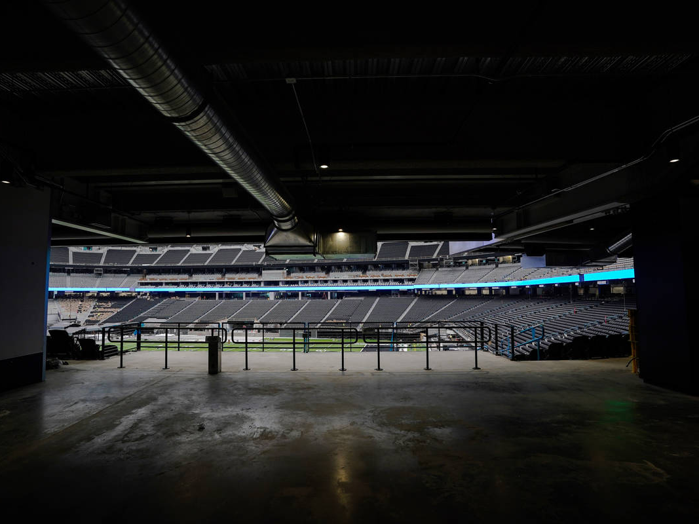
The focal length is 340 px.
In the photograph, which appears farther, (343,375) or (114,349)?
(114,349)

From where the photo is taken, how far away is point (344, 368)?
24.0ft

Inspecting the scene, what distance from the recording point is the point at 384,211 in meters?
8.29

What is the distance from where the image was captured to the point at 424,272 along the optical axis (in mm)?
38341

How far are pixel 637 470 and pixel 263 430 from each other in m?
3.59

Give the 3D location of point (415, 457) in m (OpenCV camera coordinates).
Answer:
(0.62, 1.85, 3.25)

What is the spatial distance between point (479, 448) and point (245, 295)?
4239 cm

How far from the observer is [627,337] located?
9.39m

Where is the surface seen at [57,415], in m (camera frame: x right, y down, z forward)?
(-3.85, 2.03, 4.44)

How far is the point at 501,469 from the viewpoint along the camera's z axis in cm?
304

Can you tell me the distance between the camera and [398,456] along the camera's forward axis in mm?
3260

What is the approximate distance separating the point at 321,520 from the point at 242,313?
35340mm

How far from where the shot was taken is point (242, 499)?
256 cm

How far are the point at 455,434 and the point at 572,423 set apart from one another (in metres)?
1.52

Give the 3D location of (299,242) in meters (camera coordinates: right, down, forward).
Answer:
(-1.07, -0.42, 7.18)

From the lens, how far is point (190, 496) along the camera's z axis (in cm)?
259

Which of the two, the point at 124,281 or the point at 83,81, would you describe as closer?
the point at 83,81

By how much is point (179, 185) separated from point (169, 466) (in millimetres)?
5113

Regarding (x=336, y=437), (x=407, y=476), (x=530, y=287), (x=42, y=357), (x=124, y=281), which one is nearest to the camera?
(x=407, y=476)

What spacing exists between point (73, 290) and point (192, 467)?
49612mm

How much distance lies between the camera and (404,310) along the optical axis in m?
33.7

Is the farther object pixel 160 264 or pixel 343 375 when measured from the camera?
pixel 160 264

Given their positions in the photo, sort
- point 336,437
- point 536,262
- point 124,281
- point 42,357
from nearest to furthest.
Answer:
point 336,437
point 42,357
point 536,262
point 124,281
